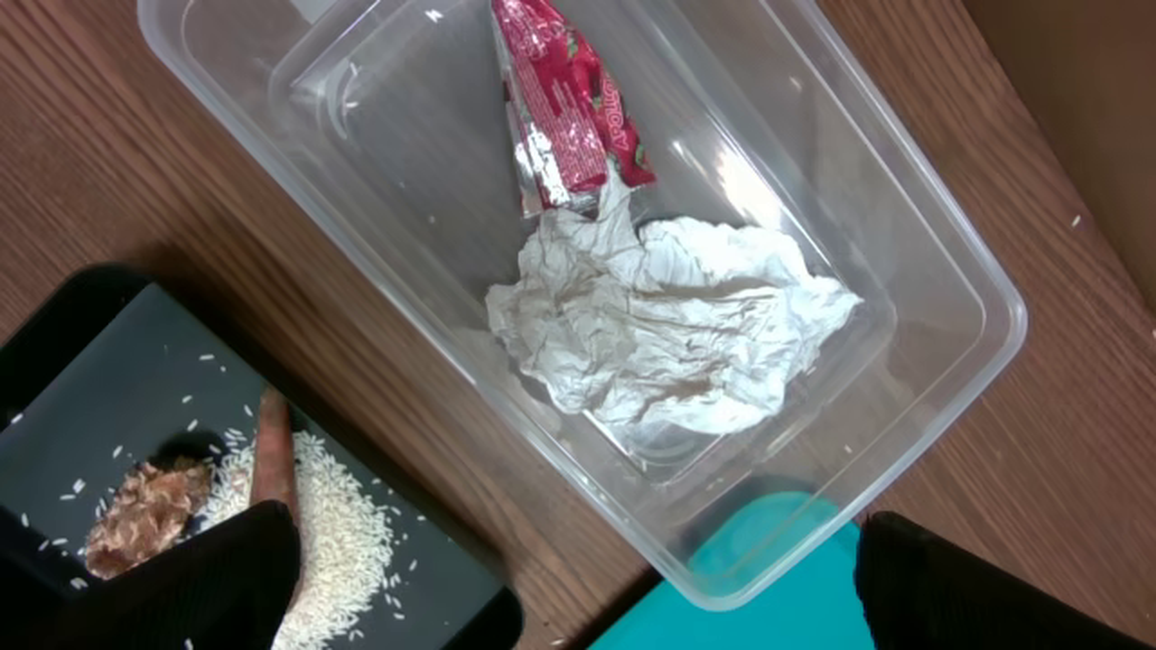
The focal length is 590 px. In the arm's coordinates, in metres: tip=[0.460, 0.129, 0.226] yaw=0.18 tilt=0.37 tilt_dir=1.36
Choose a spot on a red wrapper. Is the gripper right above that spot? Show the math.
Red wrapper: pixel (571, 127)
Going straight down, the gripper lands at: (521, 353)
Gap right in the picture ≈ 0.023 m
Gap up in the picture ≈ 0.106 m
Picture right, in the arm's axes = (cos(yaw), sin(yaw)) = (cos(0.18), sin(0.18)) = (0.984, 0.179)
Picture up, in the arm's axes = (-sin(yaw), cos(yaw)) = (-0.179, 0.984)
Move = gap right × picture right + gap up × picture up = 0.023 × (0.984, 0.179) + 0.106 × (-0.179, 0.984) = (0.004, 0.108) m
Target = tip + move = (0.460, 0.129) + (0.004, 0.108) = (0.464, 0.237) m
Distance to move = √(0.004² + 0.108²) = 0.108 m
Lined up (within 0.02 m)? 0.108 ≥ 0.02, so no
